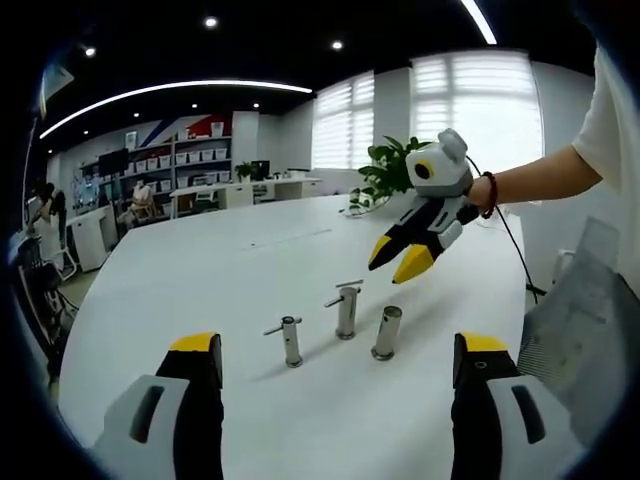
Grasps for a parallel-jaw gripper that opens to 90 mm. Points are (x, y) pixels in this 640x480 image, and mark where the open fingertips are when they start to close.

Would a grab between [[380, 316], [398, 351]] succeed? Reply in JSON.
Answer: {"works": false, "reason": "blocked"}

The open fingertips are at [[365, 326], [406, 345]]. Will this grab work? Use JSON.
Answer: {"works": true}

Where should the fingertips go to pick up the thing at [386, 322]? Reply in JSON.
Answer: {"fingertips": [[371, 333], [403, 332]]}

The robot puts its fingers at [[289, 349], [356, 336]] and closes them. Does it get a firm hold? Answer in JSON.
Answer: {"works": false, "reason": "finger_hits_object"}

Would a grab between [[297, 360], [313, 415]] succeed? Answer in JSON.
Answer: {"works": false, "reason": "misses"}

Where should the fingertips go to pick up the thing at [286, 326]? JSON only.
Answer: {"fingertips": [[249, 349], [316, 338]]}

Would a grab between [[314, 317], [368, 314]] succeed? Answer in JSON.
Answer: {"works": true}

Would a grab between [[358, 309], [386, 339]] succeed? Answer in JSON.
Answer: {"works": false, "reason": "finger_hits_object"}

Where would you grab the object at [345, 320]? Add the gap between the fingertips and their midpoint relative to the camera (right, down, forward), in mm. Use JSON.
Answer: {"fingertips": [[326, 310], [367, 317]], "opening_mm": 49, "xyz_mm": [15, 81, 233]}

